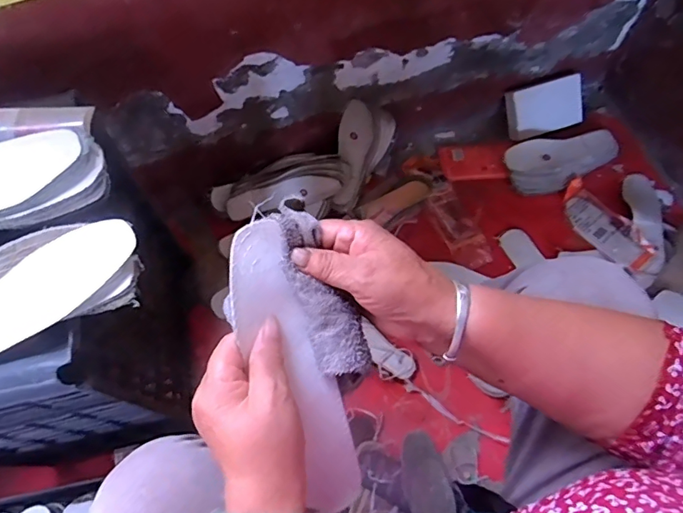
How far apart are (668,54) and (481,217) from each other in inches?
17.38

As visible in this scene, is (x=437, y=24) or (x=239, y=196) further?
(x=239, y=196)

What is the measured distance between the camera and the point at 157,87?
28.45 inches

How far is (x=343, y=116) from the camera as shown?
94.9 centimetres

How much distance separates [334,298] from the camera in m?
0.34

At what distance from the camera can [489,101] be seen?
1.07m

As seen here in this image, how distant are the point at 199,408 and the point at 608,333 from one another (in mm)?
285

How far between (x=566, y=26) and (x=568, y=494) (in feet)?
2.91

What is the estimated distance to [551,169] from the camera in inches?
40.10

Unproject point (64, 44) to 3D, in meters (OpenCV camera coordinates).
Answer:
(-0.358, -0.273, 0.618)

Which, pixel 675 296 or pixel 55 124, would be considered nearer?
pixel 55 124

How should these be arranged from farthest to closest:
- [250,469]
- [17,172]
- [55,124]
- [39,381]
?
1. [55,124]
2. [17,172]
3. [39,381]
4. [250,469]

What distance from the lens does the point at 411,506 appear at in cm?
77.6

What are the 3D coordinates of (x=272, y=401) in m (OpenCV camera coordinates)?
(-0.042, 0.088, 0.293)

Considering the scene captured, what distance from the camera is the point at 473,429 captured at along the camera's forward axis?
83.0cm

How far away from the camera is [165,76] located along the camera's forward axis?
71.2 centimetres

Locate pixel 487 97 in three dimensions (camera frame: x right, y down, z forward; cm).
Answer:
(31.3, -34.0, 105.8)

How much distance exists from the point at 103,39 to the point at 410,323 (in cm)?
57.0

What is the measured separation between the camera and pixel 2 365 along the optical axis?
0.42 meters

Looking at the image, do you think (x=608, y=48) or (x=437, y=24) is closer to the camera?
(x=437, y=24)

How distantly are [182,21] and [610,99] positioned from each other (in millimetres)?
947

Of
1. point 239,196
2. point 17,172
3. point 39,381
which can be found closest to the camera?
point 39,381

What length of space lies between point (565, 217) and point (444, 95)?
1.153 ft
